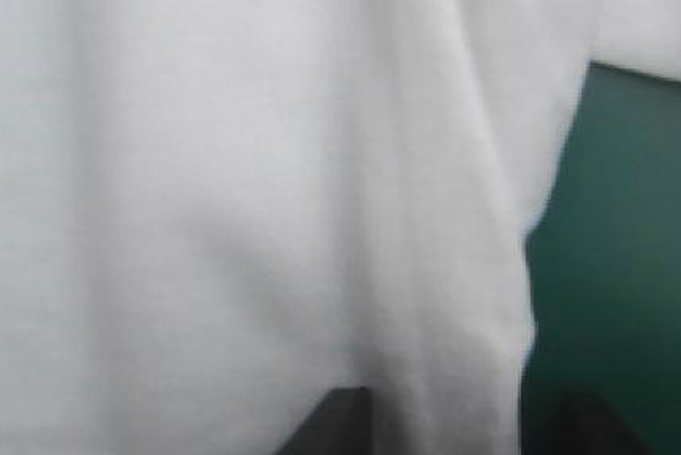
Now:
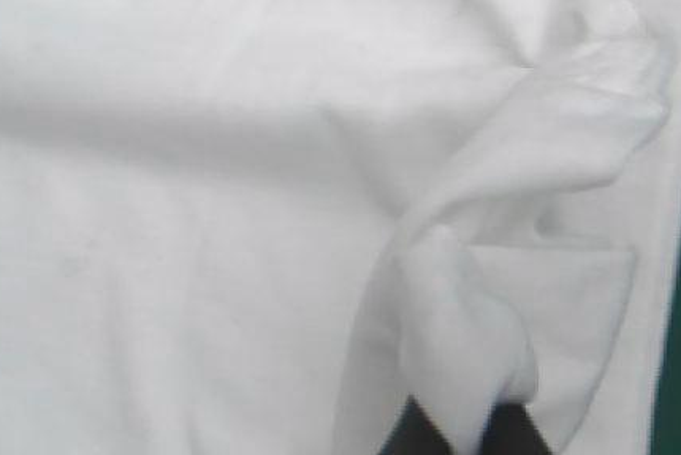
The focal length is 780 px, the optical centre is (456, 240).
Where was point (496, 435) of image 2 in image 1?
on the gripper
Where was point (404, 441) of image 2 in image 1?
on the gripper
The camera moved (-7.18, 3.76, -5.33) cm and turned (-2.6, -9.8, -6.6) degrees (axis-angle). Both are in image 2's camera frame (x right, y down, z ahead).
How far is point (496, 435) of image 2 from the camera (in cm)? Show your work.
Match in image 1: it moves with the camera, so can't triangulate
Depth by eye ≈ 10.2 cm
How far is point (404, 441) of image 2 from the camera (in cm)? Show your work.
Match in image 1: it moves with the camera, so can't triangulate
Depth by eye ≈ 10.0 cm
